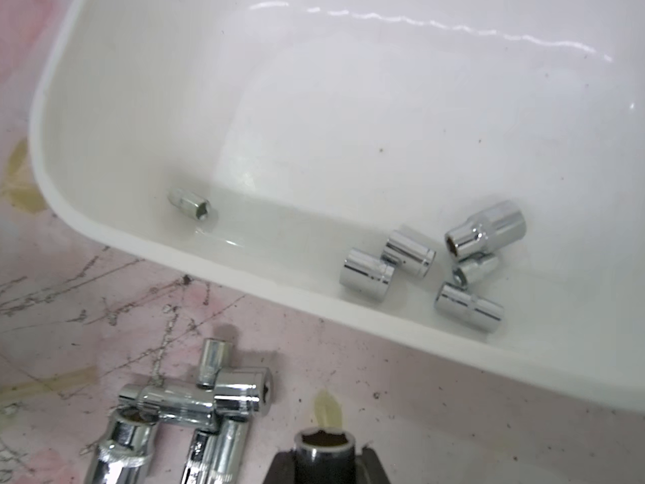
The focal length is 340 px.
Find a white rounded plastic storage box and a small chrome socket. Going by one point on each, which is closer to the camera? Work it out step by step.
White rounded plastic storage box: pixel (361, 107), depth ≈ 17.5 cm
Small chrome socket: pixel (367, 272), depth ≈ 15.4 cm
Comparison: 15.4 < 17.5
Closer to the camera: small chrome socket
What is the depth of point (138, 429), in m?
0.149
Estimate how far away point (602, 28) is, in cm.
15.5
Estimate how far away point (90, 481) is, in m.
0.146
